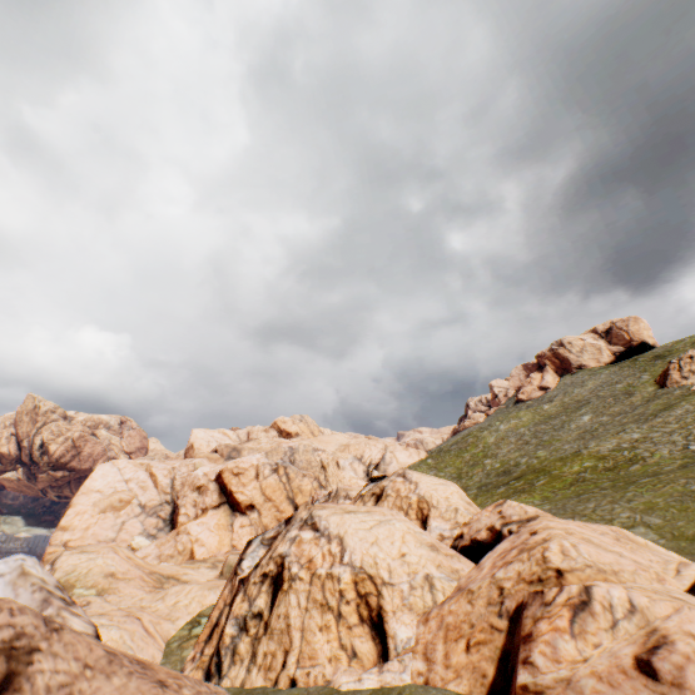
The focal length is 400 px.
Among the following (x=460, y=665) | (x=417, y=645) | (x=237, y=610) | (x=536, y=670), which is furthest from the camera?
(x=237, y=610)

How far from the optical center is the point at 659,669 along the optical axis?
24.9ft

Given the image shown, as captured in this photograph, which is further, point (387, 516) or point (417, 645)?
point (387, 516)

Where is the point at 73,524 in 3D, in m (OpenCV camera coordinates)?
(-45.69, 29.52, 65.50)

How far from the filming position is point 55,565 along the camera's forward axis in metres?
30.4

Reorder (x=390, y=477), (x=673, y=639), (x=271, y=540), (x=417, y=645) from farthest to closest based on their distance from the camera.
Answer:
(x=390, y=477) → (x=271, y=540) → (x=417, y=645) → (x=673, y=639)

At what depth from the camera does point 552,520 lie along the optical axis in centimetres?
1774

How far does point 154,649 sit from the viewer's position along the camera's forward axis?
62.9 feet

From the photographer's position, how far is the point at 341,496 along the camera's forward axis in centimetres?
4919

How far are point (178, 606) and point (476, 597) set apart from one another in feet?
58.3

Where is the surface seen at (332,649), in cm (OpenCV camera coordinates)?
(-59, 1066, 1448)

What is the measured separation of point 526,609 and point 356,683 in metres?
6.07

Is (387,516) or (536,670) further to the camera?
(387,516)

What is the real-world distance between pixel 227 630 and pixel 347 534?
20.9ft

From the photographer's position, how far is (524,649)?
9929mm

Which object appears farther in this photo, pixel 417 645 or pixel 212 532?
pixel 212 532

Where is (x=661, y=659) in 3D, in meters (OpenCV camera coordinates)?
(5.58, 5.58, 7.62)

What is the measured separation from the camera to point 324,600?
15586 millimetres

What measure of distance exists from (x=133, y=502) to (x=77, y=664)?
76818 millimetres

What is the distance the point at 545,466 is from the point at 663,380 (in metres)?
40.4

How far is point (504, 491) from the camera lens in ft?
155

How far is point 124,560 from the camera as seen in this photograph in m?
31.9

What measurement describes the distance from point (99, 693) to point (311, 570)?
1107 centimetres
